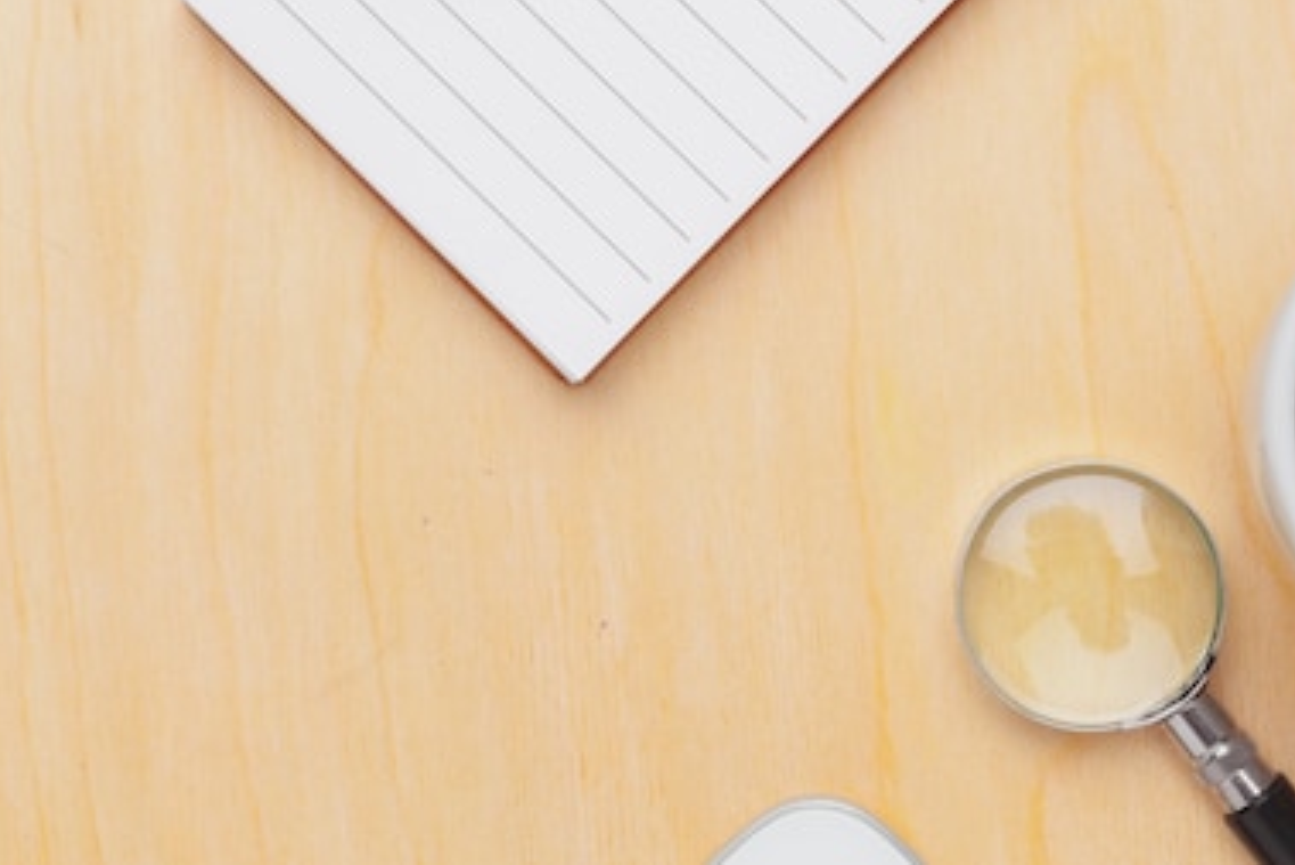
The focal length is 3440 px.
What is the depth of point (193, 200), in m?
0.49
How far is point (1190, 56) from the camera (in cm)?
48.9
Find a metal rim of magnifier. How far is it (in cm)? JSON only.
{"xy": [1146, 487], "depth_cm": 48.4}
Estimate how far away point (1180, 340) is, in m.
0.49
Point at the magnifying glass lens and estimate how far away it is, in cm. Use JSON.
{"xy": [1091, 600], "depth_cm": 48.6}
